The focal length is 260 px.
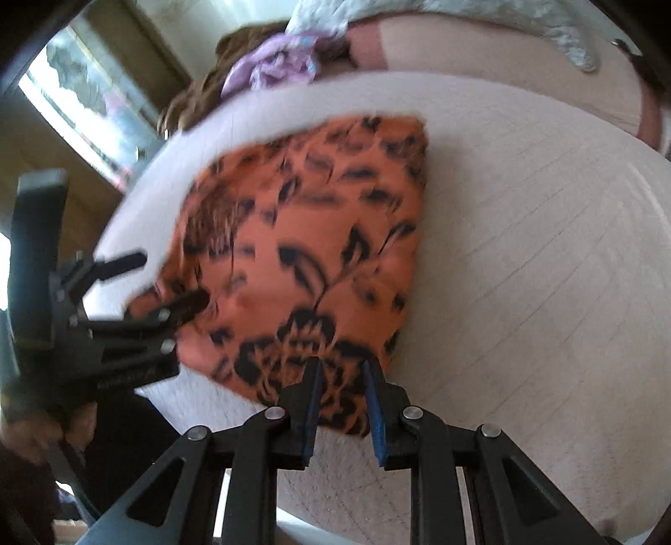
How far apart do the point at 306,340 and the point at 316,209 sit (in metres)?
0.090

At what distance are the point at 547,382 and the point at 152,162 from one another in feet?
3.081

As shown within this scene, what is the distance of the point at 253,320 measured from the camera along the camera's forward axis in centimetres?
15.8

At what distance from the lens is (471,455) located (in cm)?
6.2

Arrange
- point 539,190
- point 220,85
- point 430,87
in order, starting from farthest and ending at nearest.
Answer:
point 220,85
point 430,87
point 539,190

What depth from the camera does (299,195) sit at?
184mm

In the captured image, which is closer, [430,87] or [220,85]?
[430,87]

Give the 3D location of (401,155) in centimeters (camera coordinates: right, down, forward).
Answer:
(5.2, -11.5, 19.1)

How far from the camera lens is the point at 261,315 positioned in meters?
0.158

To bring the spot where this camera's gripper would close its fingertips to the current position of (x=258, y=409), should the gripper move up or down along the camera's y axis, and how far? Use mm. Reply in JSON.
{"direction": "down", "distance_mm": 54}

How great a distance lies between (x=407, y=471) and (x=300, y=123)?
1.447 feet

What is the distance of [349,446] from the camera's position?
0.152 meters

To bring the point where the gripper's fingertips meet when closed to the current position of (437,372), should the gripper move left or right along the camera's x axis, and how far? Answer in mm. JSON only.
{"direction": "right", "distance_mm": 64}

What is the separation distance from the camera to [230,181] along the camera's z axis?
0.747 feet

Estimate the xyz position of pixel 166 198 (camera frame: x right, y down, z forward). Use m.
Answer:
(-0.314, -0.172, 0.373)

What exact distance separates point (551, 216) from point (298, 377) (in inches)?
9.87

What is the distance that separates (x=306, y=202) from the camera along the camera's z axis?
0.179 meters

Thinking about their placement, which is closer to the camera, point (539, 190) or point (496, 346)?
point (496, 346)

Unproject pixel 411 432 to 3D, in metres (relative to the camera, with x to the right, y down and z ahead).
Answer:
(0.023, 0.044, 0.071)

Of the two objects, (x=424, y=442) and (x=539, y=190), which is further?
(x=539, y=190)

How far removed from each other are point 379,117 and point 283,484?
12.93 inches

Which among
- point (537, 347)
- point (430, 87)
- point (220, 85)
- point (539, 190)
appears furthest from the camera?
point (220, 85)

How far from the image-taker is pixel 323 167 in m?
0.191

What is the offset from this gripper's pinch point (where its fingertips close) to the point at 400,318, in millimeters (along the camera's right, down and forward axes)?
(36, -21, 23)

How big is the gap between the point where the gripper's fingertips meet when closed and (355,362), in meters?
0.013

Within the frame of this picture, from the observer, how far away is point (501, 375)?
14.2cm

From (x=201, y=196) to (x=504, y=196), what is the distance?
29.5 cm
